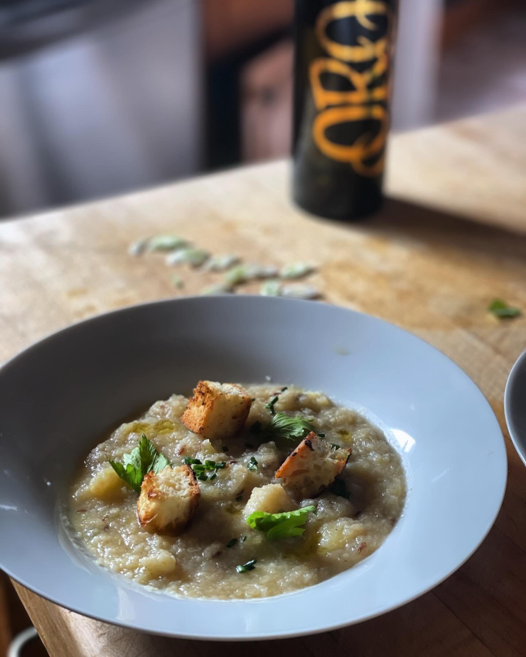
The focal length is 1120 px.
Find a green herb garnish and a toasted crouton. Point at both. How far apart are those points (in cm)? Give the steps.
Green herb garnish: pixel (280, 522), depth ≈ 47.5 cm
Toasted crouton: pixel (312, 467), depth ≈ 49.6 cm
Gap across the image ≈ 2.5 cm
Depth gap = 49.6 − 47.5 = 2.1 cm
Straight-line distance = √(gap across the image² + depth gap²) = √(2.5² + 2.1²) = 3.3 cm
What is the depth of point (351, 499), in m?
0.506
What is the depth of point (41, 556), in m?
0.454
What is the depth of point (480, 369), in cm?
64.0
